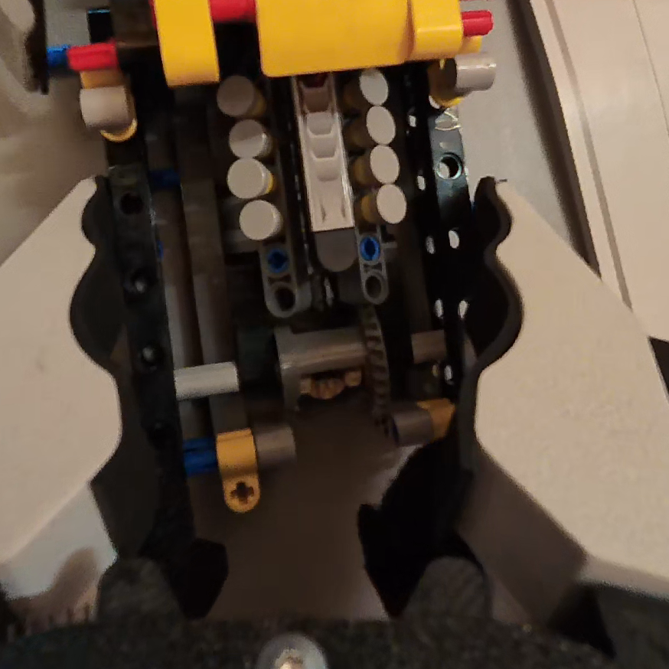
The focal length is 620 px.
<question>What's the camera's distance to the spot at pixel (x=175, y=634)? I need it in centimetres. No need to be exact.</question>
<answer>Its depth is about 6cm.</answer>
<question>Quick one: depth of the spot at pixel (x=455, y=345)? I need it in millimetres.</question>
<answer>Its depth is about 144mm.</answer>
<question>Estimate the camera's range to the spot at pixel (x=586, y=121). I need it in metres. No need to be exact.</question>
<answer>About 0.17m.</answer>
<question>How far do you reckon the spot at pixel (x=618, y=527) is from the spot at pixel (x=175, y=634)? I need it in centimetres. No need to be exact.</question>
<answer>It's about 5cm.</answer>
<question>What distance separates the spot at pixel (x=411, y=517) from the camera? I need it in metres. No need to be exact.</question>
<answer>That's 0.16m.</answer>
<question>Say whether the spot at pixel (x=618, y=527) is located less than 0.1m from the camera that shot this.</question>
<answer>yes</answer>
